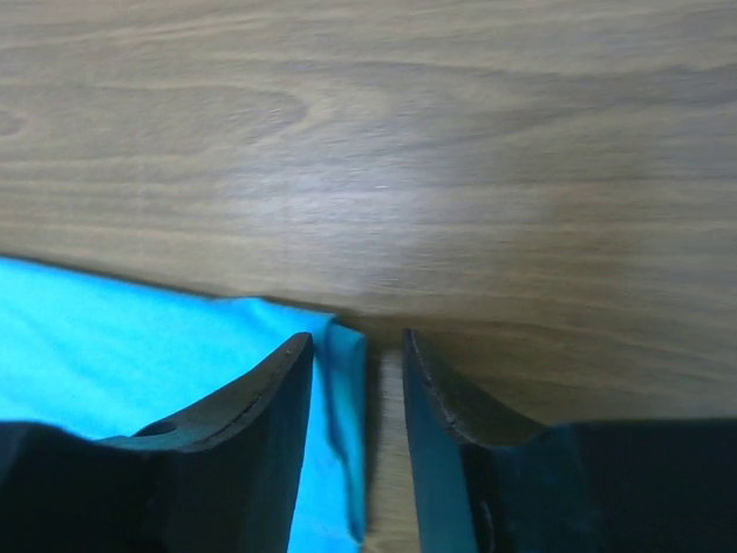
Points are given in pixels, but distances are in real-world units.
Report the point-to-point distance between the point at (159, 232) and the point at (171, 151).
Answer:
about 3.4 cm
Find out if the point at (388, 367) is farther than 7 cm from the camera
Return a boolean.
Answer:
true
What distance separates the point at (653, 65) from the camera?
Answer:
about 11.7 cm
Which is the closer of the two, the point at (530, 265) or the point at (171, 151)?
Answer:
the point at (530, 265)
